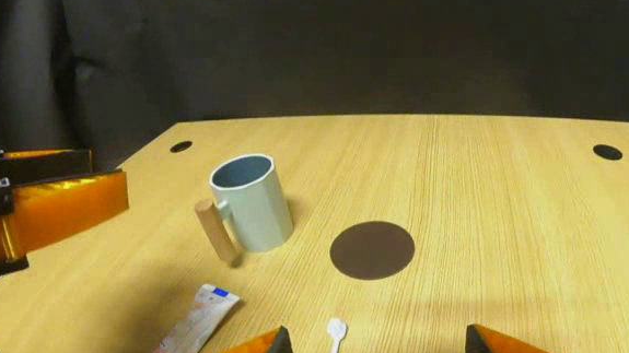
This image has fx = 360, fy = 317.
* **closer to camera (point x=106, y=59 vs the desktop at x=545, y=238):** desktop at x=545, y=238
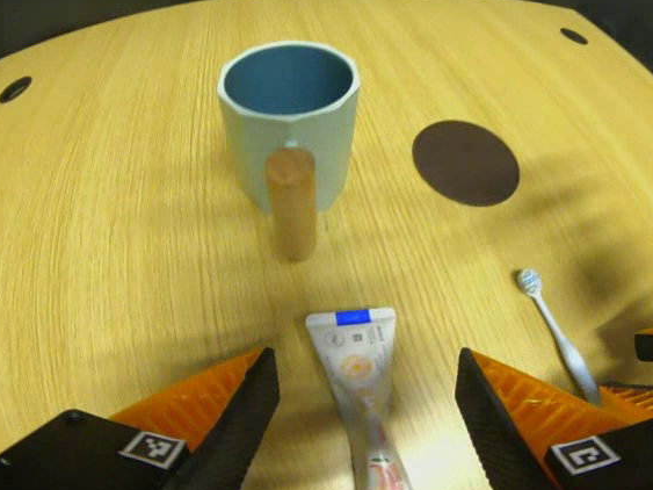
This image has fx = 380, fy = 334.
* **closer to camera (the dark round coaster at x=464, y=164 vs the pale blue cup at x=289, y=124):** pale blue cup
